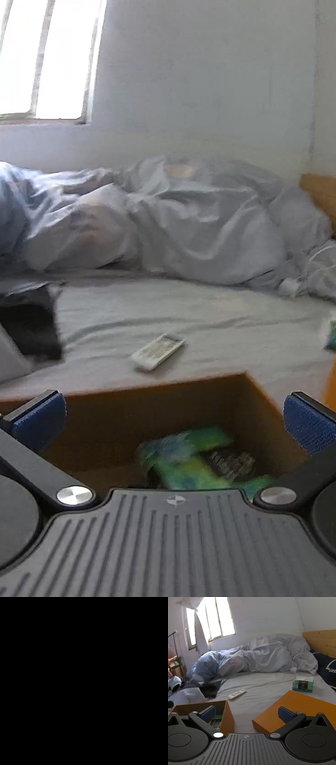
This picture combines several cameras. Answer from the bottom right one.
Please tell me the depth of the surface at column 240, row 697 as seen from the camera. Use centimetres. ~52.8 centimetres
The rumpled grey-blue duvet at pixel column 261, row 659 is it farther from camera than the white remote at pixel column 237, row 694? Yes
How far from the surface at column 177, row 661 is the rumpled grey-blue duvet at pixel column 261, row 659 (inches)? ~52.8 inches
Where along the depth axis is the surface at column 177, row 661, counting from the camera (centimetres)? ~122.7 centimetres
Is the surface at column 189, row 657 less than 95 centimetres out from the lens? No
